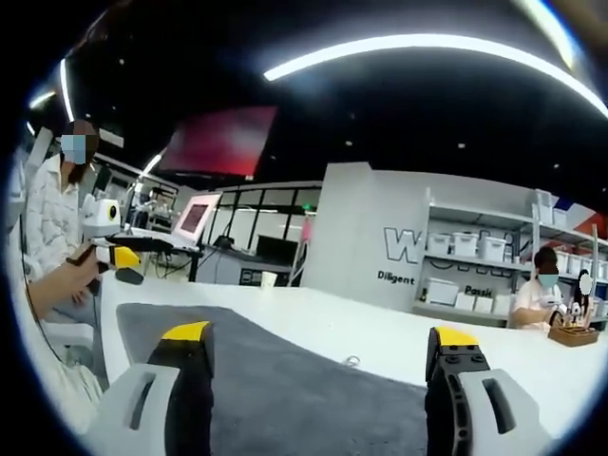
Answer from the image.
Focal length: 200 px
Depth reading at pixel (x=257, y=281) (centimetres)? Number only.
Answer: 252
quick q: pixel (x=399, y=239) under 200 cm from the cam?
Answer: nope
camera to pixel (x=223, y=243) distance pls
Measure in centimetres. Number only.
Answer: 335
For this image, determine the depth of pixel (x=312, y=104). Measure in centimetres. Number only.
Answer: 215
